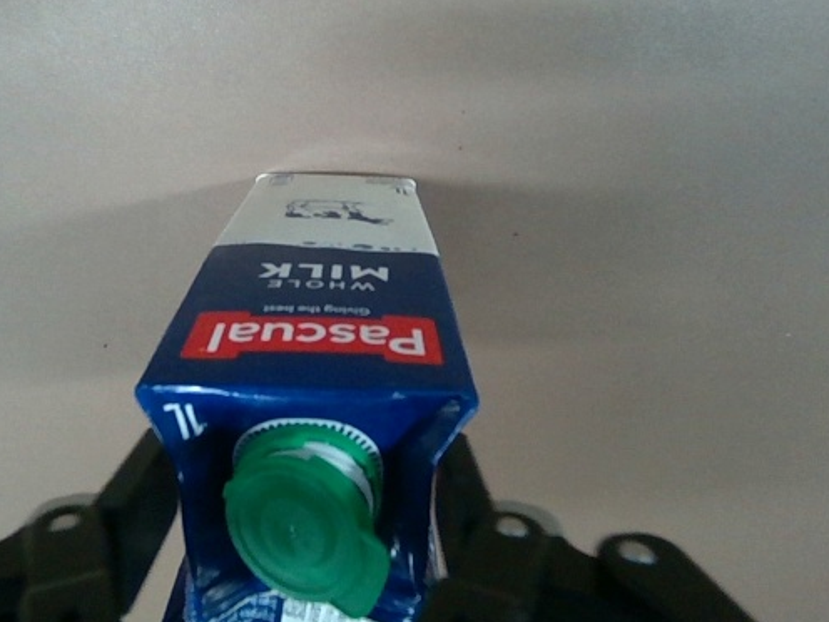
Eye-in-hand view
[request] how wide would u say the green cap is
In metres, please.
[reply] 0.028 m
